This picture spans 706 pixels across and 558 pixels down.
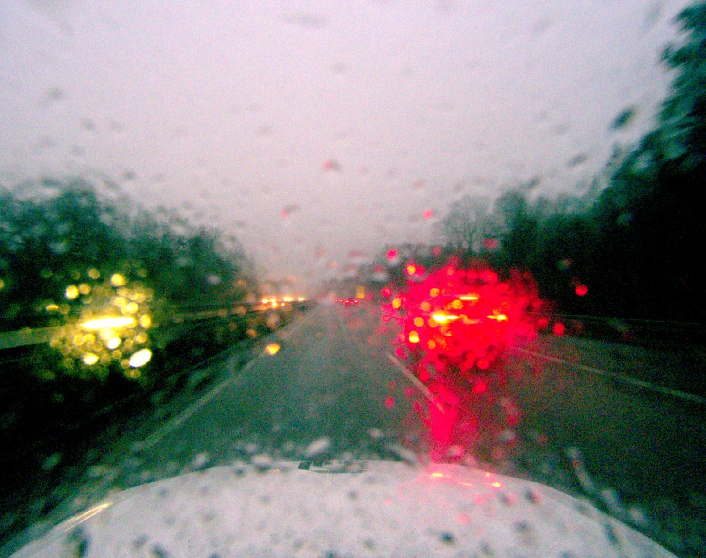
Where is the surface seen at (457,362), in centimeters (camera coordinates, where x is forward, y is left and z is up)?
(904, -214, -169)

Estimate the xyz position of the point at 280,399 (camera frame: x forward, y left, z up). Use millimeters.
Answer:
(6419, 1100, -1790)

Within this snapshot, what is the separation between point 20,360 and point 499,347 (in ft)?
26.5

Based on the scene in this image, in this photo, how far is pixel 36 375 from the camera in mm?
5145

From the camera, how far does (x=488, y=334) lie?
9.05m

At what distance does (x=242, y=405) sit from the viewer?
20.0 ft

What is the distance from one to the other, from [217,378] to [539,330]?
6.50 metres

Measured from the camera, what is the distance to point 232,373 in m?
8.63

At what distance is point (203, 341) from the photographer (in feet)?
44.1

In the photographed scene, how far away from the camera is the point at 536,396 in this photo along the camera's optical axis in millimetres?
6359

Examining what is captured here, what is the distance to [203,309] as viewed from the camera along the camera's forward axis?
13.3m

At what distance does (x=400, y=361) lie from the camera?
33.4ft

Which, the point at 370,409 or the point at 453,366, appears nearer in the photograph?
the point at 370,409

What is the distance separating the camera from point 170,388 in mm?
7357

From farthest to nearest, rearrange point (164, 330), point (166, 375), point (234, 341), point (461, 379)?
point (234, 341), point (164, 330), point (461, 379), point (166, 375)

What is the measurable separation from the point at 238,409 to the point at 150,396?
1841 millimetres

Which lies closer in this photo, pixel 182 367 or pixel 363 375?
pixel 363 375

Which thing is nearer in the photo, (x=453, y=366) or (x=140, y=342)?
(x=140, y=342)

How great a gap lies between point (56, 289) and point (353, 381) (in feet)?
155

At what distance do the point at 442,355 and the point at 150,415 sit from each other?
5788 mm

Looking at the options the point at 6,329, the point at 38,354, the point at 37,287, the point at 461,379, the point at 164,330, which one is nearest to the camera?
the point at 6,329

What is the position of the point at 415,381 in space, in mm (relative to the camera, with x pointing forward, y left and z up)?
(7741, -1113, -1800)

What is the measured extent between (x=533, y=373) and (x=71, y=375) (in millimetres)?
8707
